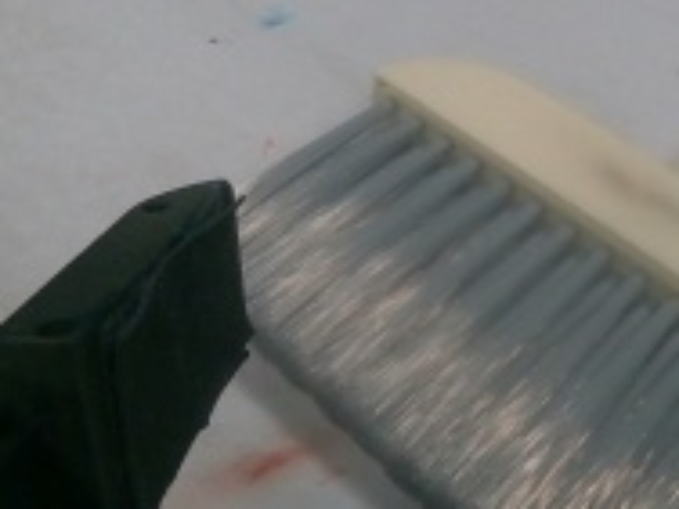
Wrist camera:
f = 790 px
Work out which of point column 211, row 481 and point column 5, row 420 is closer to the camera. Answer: Point column 5, row 420.
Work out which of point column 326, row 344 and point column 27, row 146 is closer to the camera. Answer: Point column 326, row 344.
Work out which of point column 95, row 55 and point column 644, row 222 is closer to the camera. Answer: Point column 644, row 222.
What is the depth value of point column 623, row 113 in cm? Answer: It's 23.5 centimeters away.
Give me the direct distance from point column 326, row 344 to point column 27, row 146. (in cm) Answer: approx 9.9 centimeters
